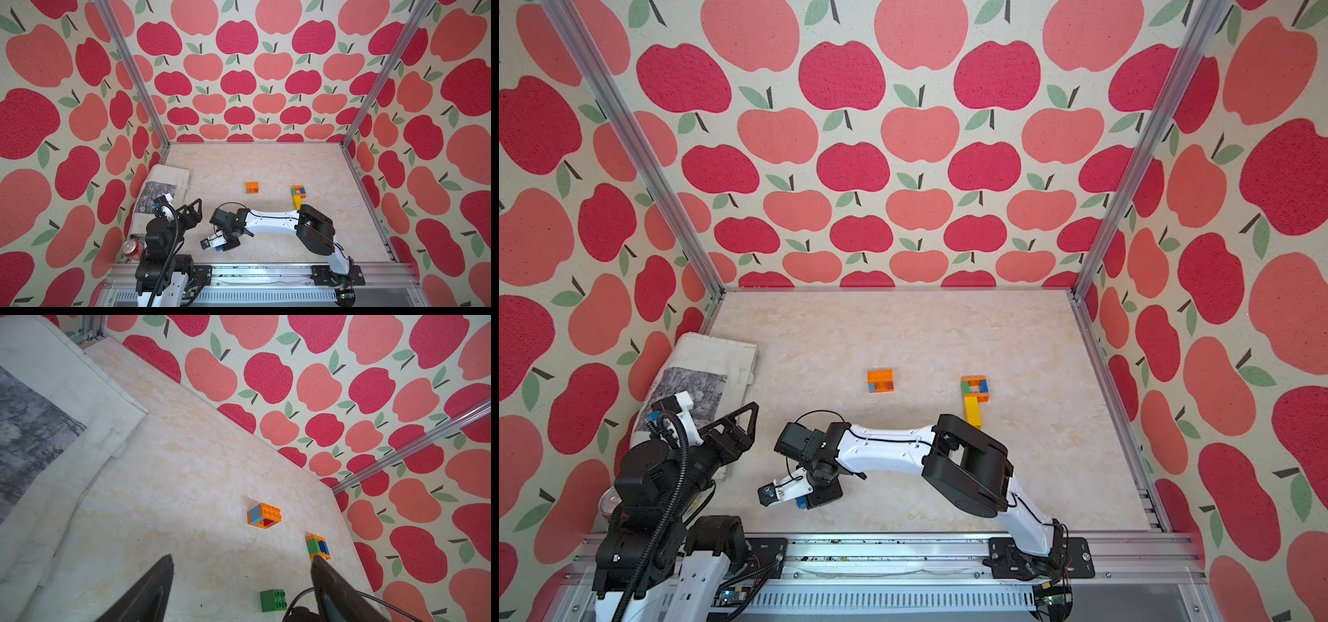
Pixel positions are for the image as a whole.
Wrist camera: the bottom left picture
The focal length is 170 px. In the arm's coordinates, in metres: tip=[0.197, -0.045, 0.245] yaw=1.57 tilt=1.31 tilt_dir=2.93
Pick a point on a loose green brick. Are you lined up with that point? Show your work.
Loose green brick: pixel (273, 600)
Spot straight below the gripper: (133, 609)
Gap right in the image ≈ 0.234 m
Gap up in the image ≈ 0.023 m
Image right, in the arm's axes = (cos(yaw), sin(yaw)) = (cos(1.57), sin(1.57)) = (0.001, 1.000)
Image up, in the arm's axes = (-sin(yaw), cos(yaw)) = (-1.000, 0.001)
Move = gap right × image right + gap up × image up = 0.234 × (0.001, 1.000) + 0.023 × (-1.000, 0.001) = (-0.023, 0.234) m
Target = tip + move = (0.197, -0.045) + (-0.023, 0.234) = (0.174, 0.189) m
Length of the move = √((-0.023)² + 0.234²) = 0.235 m
Lined up (within 0.02 m)? 0.235 ≥ 0.02, so no
